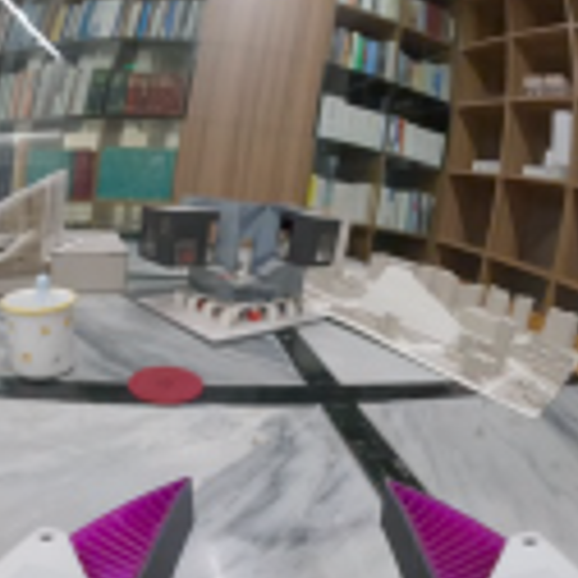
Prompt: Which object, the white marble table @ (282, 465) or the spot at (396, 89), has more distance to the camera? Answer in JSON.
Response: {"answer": "spot at (396, 89)"}

